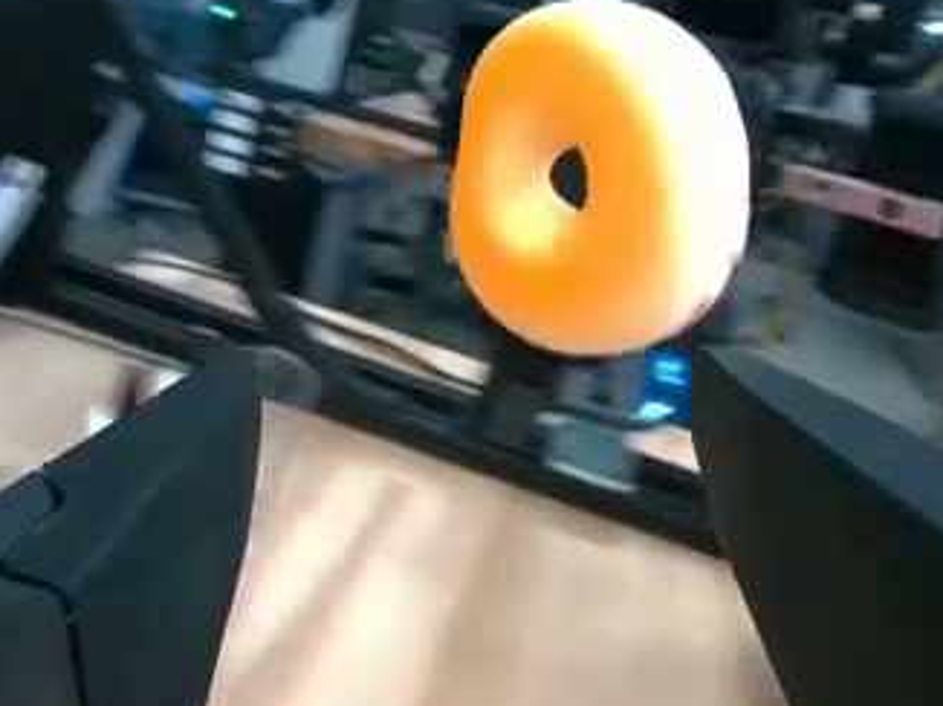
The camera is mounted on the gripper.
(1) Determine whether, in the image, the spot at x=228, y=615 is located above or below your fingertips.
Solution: below
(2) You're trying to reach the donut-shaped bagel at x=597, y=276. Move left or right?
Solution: right
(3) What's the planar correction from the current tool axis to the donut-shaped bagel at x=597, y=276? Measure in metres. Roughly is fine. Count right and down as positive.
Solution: 0.03, 0.02
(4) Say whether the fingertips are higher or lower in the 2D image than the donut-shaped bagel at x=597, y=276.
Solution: lower
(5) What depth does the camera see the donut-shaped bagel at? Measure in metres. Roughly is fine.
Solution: 0.20
